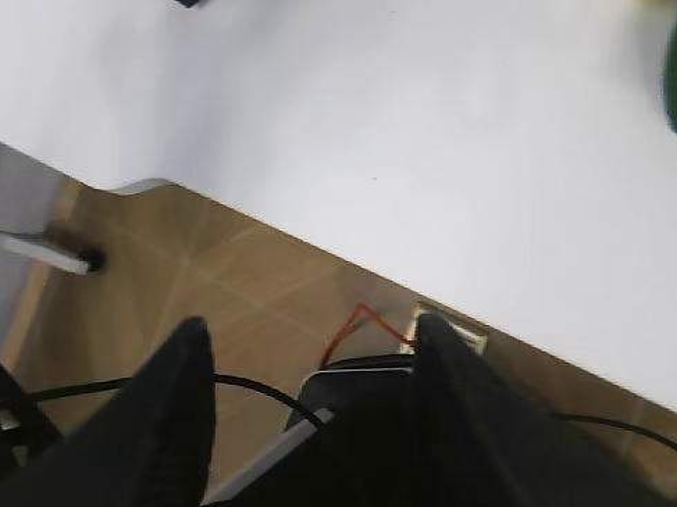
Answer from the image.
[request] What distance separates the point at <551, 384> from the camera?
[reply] 0.974 metres.
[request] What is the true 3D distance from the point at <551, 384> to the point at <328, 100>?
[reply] 0.724 metres.
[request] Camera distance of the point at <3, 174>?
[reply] 1.454 metres.
